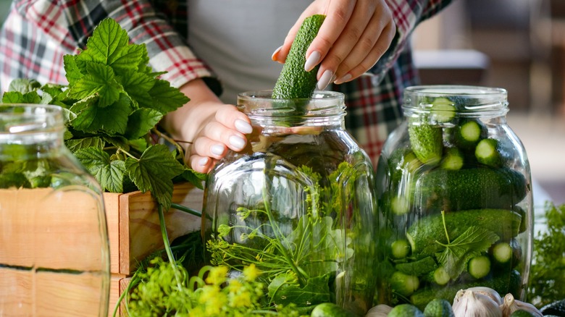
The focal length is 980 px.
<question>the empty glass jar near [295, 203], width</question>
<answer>~15.3 cm</answer>
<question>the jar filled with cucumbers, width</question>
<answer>~14.1 cm</answer>
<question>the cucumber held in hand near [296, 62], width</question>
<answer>~3.0 cm</answer>
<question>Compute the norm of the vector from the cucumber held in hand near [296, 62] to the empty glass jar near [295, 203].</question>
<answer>~14.0 cm</answer>
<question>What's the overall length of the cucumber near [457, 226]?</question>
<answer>~10.4 cm</answer>
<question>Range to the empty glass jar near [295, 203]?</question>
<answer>~84.4 cm</answer>
